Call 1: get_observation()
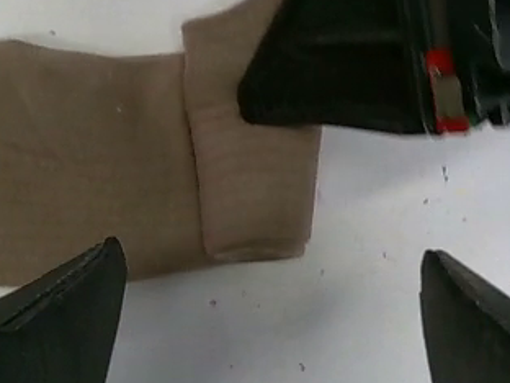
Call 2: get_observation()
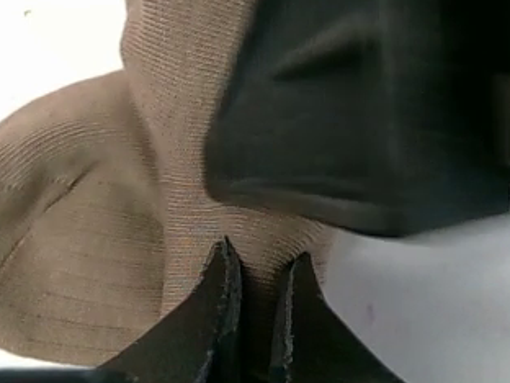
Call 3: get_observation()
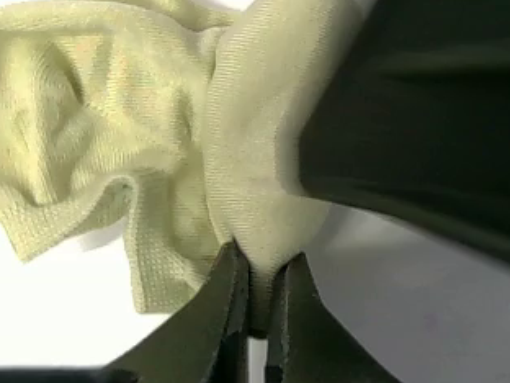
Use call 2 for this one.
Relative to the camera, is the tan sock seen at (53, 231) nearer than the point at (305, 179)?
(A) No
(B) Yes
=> (A) No
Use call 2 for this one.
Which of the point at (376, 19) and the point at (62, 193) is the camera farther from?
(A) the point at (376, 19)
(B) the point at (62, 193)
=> (B) the point at (62, 193)
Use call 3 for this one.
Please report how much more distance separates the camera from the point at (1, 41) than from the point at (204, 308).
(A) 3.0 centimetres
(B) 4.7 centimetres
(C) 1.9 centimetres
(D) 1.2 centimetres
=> (B) 4.7 centimetres
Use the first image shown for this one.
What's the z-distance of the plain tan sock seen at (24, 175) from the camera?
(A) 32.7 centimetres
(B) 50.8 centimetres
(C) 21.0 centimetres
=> (C) 21.0 centimetres
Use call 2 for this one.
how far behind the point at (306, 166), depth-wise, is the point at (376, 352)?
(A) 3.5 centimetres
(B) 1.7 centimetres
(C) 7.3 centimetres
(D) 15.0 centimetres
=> (C) 7.3 centimetres
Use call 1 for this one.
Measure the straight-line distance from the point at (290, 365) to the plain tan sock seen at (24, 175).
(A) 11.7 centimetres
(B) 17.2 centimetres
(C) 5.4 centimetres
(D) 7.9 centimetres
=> (A) 11.7 centimetres
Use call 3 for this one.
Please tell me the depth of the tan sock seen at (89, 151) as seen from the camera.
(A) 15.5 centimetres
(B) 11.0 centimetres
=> (A) 15.5 centimetres
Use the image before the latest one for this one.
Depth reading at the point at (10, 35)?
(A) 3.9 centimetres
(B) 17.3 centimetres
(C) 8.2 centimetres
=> (B) 17.3 centimetres
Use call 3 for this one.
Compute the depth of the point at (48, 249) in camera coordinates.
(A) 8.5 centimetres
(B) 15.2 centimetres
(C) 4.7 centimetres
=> (B) 15.2 centimetres
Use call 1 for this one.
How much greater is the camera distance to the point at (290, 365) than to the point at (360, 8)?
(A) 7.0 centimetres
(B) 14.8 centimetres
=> (A) 7.0 centimetres
